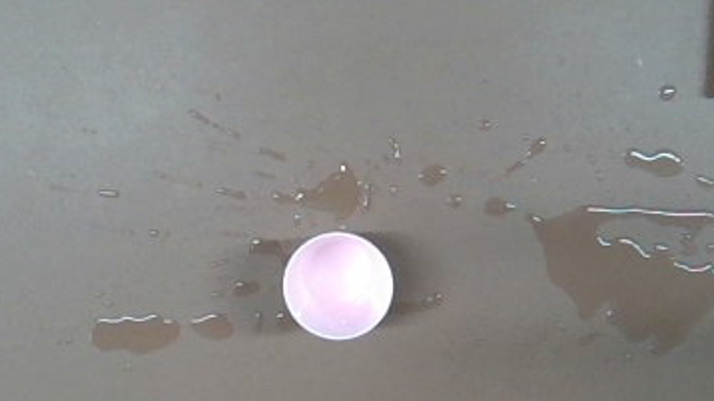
Question: Find the true width of the pink cup. Use millimetres. A rough figure will do. Don't use digits.
Answer: Seventy-seven millimetres.

